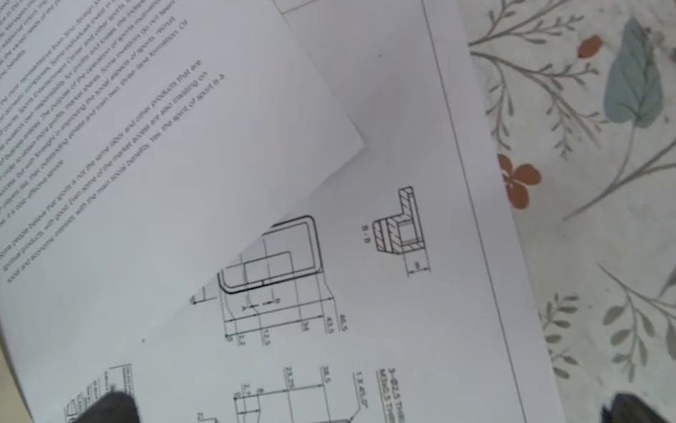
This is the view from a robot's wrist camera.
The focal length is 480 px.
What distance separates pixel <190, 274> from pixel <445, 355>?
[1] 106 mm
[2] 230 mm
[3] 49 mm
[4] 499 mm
1
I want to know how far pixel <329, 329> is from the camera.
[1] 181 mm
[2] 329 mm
1
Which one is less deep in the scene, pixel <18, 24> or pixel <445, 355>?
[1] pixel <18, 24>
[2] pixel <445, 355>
2
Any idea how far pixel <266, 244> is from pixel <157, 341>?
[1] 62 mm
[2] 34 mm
1
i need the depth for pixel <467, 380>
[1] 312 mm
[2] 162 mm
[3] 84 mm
2
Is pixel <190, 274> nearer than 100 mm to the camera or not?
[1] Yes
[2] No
2
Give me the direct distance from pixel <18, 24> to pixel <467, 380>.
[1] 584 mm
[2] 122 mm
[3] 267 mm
3
